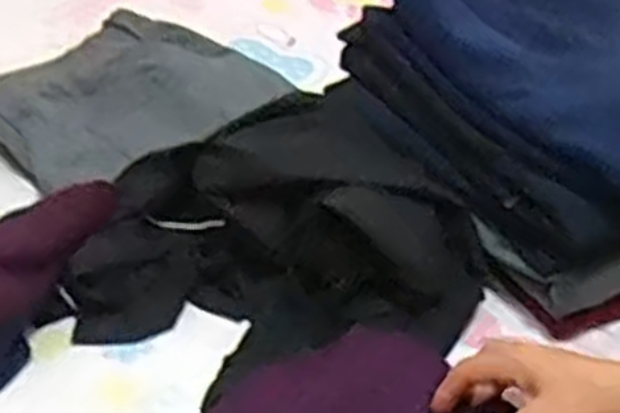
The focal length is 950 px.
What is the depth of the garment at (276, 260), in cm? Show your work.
Edge pixels: (67, 293), (460, 201)
Actual size: about 29.7 cm
Size in pixels = sqrt((460 - 67)^2 + (293 - 201)^2) = 404 px
Distance from the camera = focal length * actual size / size in pixels = 950 * 29.7 / 404 = 69.8 cm
